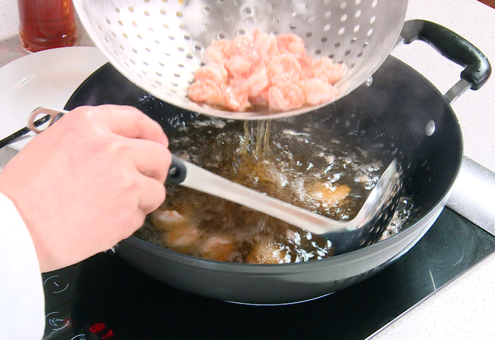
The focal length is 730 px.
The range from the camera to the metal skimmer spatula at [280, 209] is 56.5 centimetres.
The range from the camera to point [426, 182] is 67.6 centimetres.
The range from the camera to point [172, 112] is 76.4 centimetres.
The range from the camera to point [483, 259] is 62.7 centimetres.
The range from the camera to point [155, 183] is 50.2 centimetres.
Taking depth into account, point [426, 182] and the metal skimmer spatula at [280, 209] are 17.9 centimetres apart.
